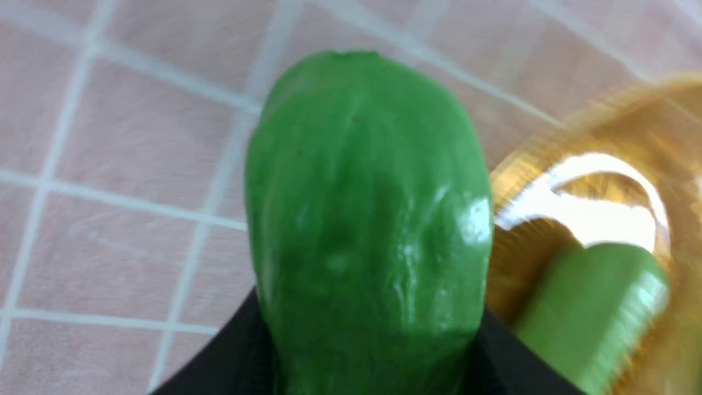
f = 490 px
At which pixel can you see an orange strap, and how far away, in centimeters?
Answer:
orange strap not visible
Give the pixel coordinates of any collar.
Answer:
no collar in this image
